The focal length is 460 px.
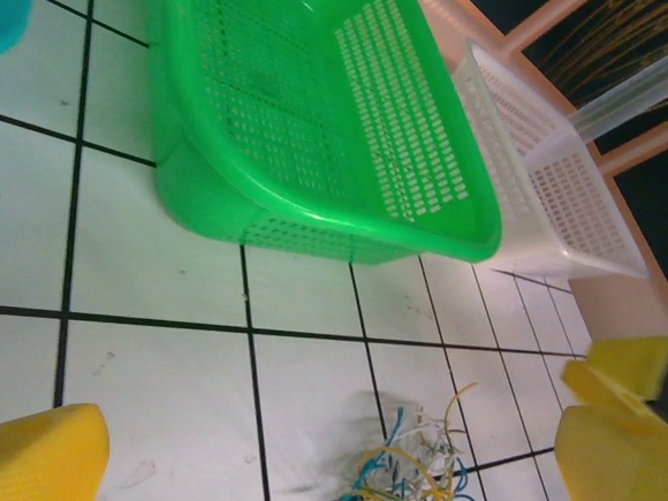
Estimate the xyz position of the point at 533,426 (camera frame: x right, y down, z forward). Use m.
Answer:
(0.197, 0.174, 0.446)

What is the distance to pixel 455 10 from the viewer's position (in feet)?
1.856

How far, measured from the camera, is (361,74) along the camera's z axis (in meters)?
0.450

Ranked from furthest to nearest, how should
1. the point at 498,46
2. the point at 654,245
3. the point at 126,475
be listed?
1. the point at 654,245
2. the point at 498,46
3. the point at 126,475

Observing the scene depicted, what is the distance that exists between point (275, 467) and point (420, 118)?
0.990 ft

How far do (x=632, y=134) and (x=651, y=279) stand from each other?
0.793 feet

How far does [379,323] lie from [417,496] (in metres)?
0.122

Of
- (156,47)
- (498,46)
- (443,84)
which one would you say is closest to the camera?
(156,47)

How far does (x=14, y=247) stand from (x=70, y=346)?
5.2cm

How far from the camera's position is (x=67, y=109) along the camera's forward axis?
24.8 centimetres

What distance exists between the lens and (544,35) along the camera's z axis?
0.627 meters

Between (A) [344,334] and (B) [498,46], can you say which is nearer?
(A) [344,334]

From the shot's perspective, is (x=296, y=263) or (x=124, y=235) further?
(x=296, y=263)

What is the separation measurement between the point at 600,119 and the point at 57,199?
0.824 metres

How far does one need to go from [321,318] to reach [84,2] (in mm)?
257

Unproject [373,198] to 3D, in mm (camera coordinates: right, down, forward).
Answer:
(35, -46, 405)

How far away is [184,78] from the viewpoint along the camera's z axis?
0.181 m

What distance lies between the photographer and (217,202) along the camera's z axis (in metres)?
0.229

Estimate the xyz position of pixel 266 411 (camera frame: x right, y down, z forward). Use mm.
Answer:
(-38, 90, 251)

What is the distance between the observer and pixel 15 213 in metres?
0.206

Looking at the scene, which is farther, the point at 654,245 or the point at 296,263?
the point at 654,245

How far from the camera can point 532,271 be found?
57.1 centimetres

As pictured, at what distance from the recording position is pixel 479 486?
34.9cm
